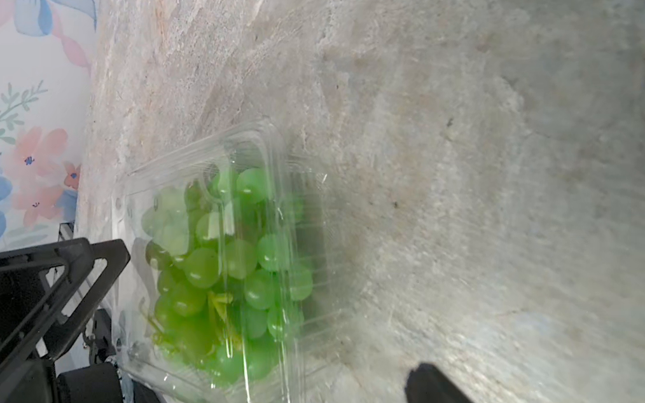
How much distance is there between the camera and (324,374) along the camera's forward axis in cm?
26.0

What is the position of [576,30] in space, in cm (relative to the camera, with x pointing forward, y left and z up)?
(16.9, -8.9, 5.9)

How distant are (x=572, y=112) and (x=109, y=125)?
47.7 cm

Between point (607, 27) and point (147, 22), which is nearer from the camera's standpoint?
point (607, 27)

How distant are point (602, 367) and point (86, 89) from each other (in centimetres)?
66.1

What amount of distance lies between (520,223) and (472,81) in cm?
5.7

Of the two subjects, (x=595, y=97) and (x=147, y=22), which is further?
(x=147, y=22)

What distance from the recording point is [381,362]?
23.3 cm

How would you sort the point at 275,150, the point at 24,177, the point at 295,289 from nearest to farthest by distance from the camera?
the point at 295,289
the point at 275,150
the point at 24,177

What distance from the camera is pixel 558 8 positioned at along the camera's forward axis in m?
0.172

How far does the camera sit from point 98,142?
516 millimetres

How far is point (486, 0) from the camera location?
0.616 ft

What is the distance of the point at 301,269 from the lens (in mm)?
259

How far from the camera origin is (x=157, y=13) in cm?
39.5

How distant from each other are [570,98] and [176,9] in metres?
0.327

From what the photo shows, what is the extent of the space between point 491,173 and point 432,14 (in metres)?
0.072

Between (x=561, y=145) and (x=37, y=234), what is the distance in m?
0.706

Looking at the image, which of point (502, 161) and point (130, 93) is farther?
point (130, 93)

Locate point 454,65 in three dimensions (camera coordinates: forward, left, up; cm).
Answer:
(19.8, -5.6, 5.7)

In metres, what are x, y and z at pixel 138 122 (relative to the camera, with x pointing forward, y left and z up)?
(0.435, 0.203, 0.080)

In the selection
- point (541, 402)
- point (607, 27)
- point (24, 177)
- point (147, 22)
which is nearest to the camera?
point (607, 27)

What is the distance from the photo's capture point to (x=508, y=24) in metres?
0.183

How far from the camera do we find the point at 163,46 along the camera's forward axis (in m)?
0.389
